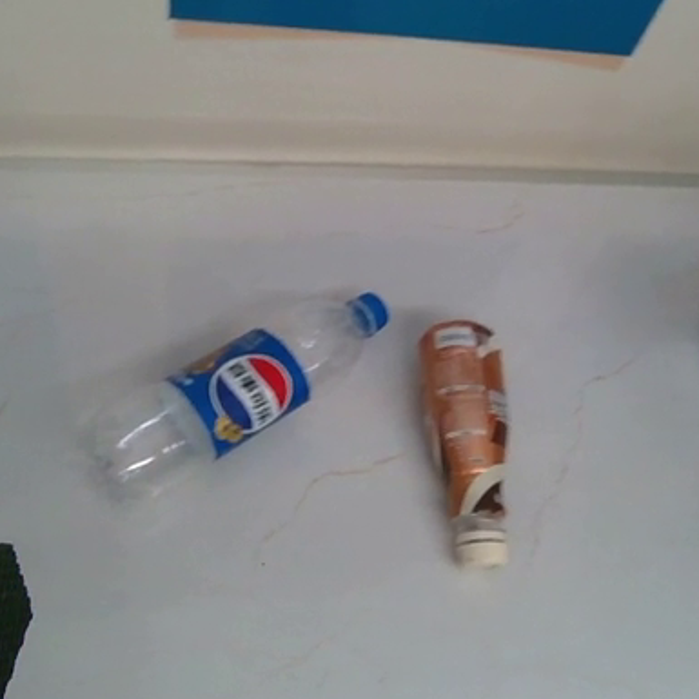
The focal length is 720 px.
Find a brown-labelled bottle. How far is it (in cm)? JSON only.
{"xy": [465, 434], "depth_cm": 46.9}
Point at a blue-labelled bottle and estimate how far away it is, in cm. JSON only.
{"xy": [233, 398], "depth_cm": 44.2}
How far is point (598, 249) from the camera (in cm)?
68.2
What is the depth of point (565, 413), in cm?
55.8
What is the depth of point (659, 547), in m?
0.505
